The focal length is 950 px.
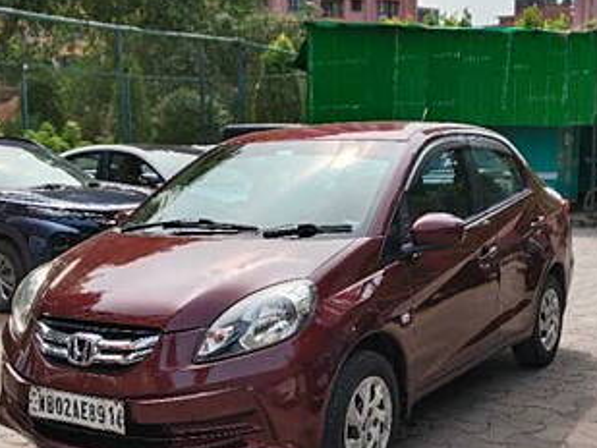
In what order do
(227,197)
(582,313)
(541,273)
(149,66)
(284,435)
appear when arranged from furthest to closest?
1. (149,66)
2. (582,313)
3. (541,273)
4. (227,197)
5. (284,435)

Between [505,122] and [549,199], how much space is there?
31.0 feet

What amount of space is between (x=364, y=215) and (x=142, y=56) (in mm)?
11803

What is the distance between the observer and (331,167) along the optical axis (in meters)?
4.58

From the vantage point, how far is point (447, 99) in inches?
585

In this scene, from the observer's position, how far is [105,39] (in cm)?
1478

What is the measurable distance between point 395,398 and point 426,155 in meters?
1.27

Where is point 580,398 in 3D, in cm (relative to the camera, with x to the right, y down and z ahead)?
(157, 97, 523)

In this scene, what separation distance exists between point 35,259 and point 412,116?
28.0ft

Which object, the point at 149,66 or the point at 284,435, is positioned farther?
the point at 149,66

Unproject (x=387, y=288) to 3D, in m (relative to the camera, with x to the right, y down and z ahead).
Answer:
(0.37, 0.27, 3.93)

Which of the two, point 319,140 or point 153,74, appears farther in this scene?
point 153,74

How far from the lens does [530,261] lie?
533cm

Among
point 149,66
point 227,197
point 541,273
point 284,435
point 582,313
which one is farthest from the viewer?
point 149,66

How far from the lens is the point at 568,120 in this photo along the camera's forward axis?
49.3ft

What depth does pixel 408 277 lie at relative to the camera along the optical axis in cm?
408

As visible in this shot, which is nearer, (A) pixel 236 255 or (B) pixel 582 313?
(A) pixel 236 255

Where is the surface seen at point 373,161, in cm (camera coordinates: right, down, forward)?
(36, -30, 453)

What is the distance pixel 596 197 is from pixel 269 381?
13.1 metres

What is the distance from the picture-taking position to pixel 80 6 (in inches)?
976

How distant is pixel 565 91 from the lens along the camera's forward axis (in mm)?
15032

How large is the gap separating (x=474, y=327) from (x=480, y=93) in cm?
1074

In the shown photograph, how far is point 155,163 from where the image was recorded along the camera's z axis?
932 centimetres
